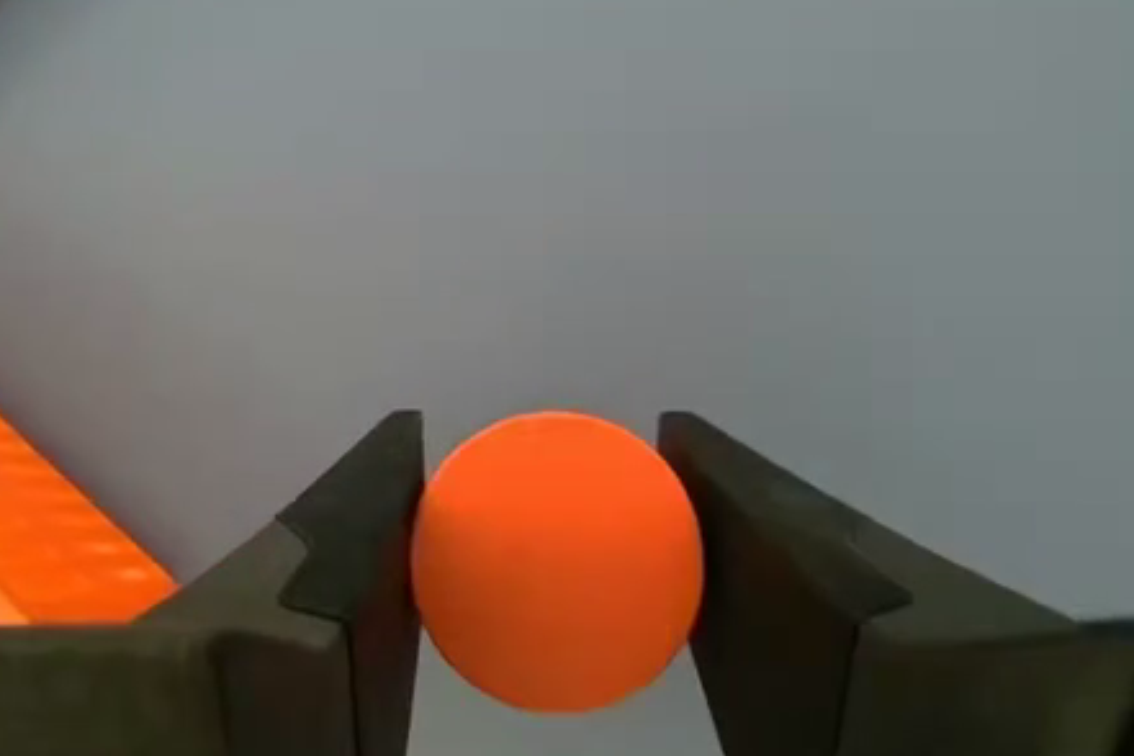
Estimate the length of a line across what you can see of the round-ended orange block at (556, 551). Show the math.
Physical span ≈ 2.8 cm
Edges: (556, 412), (556, 711)
Span in pixels = 711 - 412 = 299 px
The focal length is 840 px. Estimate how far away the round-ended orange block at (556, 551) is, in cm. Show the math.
Depth = focal length × physical span / span in pixels = 840 × 2.8 / 299 = 7.9 cm
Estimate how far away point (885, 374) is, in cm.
13.3
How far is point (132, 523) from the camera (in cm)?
15.7
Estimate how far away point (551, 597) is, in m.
0.080
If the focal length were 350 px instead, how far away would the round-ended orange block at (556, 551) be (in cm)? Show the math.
Depth = focal length × physical span / span in pixels = 350 × 2.8 / 299 = 3.3 cm
